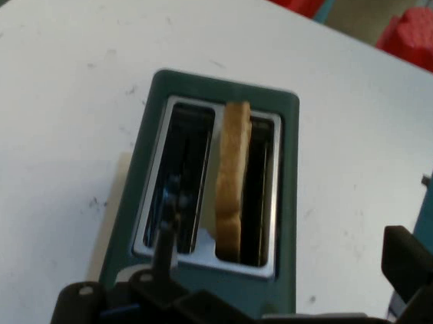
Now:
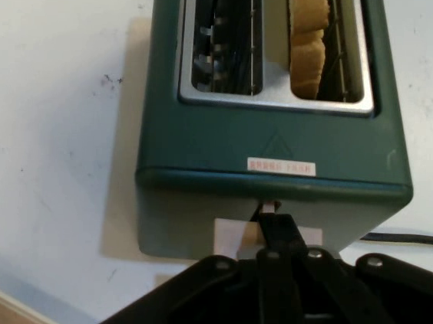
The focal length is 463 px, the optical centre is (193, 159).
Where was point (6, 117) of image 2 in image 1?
[6, 226]
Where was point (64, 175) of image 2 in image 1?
[44, 282]
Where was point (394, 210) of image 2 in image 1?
out of view
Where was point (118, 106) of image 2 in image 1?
[100, 225]
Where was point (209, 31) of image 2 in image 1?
[177, 180]
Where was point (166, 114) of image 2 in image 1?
[120, 263]
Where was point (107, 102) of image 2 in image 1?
[91, 221]
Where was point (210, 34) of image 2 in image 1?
[178, 182]
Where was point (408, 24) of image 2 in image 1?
[350, 179]
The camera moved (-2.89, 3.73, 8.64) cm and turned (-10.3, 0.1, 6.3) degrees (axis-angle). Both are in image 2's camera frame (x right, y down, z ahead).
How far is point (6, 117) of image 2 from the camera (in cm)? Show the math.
In image 1: (6, 226)
Lens distortion: small
Without the rotation = (6, 226) rotated by (10.3, -0.1, -6.3) degrees = (11, 162)
Shift in y = 162 − 117 = 45 px
Pixels from centre = 162 − 159 = 3 px
Depth = (focal length × move down − pixels from centre × move ahead) / shift = (463 × 3.73 − 3 × 8.64) / 45 = (1726.99 − 25.92) / 45 = 1701.07 / 45 = 37.8 cm
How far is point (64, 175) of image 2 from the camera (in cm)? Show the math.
In image 1: (44, 282)
Lens distortion: small
Without the rotation = (44, 282) rotated by (10.3, -0.1, -6.3) degrees = (58, 211)
Shift in y = 211 − 175 = 36 px
Pixels from centre = 211 − 159 = 52 px
Depth = (focal length × move down − pixels from centre × move ahead) / shift = (463 × 3.73 − 52 × 8.64) / 36 = (1726.99 − 449.28) / 36 = 1277.71 / 36 = 35.5 cm
